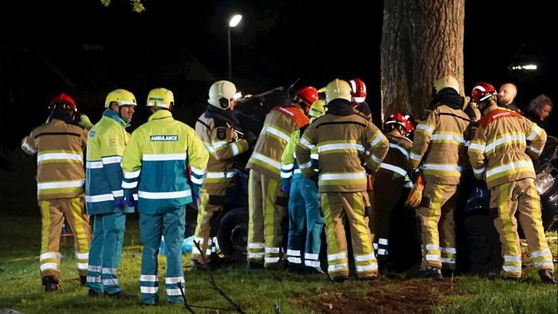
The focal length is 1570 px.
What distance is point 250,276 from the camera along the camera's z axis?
57.5 ft

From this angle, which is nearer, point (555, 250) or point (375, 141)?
point (375, 141)

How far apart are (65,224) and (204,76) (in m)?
42.6

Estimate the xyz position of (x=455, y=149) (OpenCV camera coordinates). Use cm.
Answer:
(192, -9, 1708)

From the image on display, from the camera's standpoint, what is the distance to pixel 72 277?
64.0 ft

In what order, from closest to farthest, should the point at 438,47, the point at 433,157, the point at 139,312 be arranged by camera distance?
the point at 139,312
the point at 433,157
the point at 438,47

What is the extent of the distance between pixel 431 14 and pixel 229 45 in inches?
615

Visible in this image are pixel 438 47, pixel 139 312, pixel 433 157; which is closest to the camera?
pixel 139 312

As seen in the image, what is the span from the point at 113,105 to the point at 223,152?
217 centimetres

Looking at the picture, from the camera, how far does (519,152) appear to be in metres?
16.6

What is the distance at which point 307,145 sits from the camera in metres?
16.9

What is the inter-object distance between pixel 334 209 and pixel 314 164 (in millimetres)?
910

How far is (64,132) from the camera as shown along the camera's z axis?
17.2 m

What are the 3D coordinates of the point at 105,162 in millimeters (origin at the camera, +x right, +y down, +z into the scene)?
(-1780, 59, 16068)

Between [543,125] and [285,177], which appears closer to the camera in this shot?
[285,177]

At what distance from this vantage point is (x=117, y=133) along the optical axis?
638 inches

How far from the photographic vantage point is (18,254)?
2751 centimetres

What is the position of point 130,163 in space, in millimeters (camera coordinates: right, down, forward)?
(-1405, 62, 14849)

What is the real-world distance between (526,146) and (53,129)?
17.0 ft

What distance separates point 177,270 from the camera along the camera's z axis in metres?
14.8

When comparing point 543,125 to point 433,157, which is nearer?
point 433,157

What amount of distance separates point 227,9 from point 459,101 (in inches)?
1776

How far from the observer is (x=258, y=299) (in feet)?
49.8
